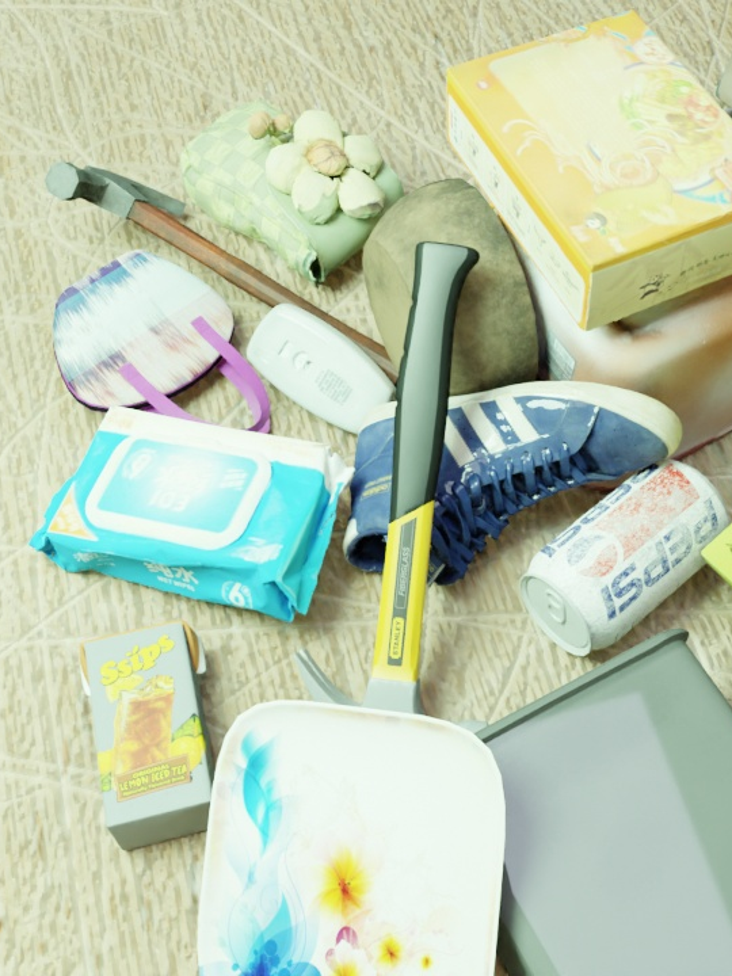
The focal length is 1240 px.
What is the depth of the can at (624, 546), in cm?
83.5
